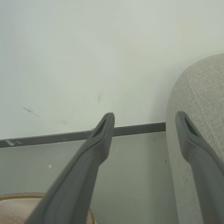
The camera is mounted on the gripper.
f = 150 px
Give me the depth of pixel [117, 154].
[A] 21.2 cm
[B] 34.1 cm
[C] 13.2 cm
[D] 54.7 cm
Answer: D
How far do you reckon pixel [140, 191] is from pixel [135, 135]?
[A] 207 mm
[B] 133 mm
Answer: A
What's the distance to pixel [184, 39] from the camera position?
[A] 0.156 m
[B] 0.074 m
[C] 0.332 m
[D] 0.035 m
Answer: C
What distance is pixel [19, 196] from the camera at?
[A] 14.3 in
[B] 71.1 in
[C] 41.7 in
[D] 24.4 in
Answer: A
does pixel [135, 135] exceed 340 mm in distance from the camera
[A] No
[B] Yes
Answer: B
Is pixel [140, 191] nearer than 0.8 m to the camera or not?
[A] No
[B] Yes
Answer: B
